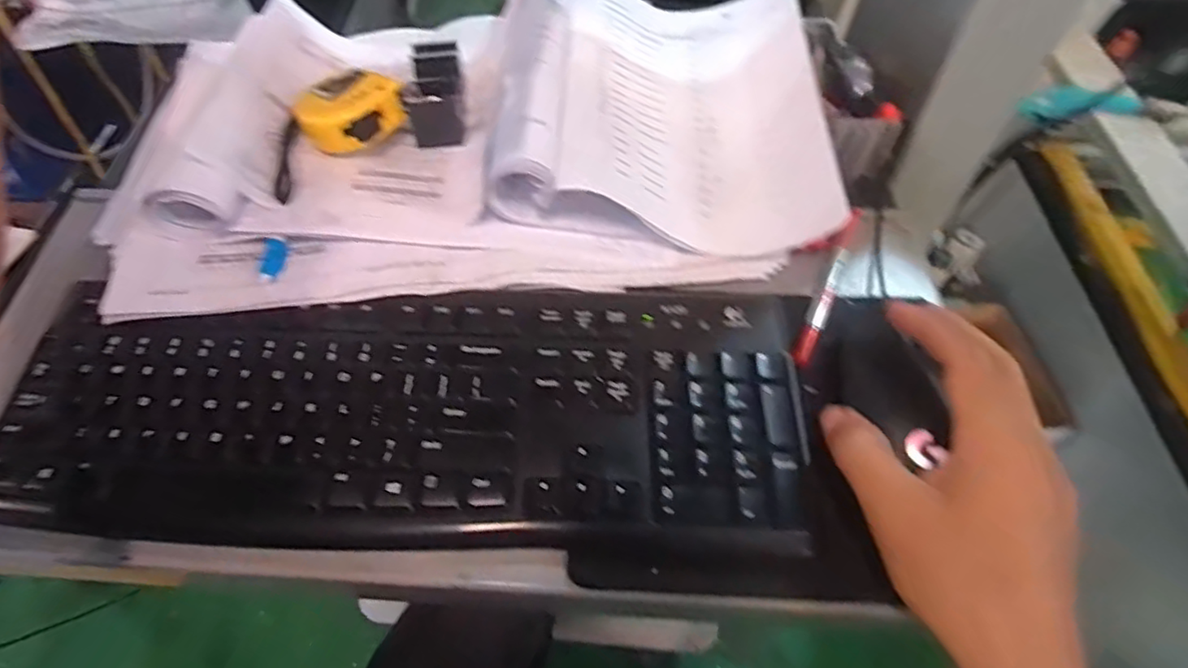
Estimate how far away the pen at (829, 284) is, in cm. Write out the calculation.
Edge pixels: (858, 209), (797, 366)
True size parallel to the image plane ≈ 10.6 cm
Size in pixels = √((858 − 797)² + (366 − 209)²) = 168 px
Focal length ≈ 630 px
Distance from the camera = focal length × true size / size in pixels = 630 × 10.6 / 168 = 39.8 cm
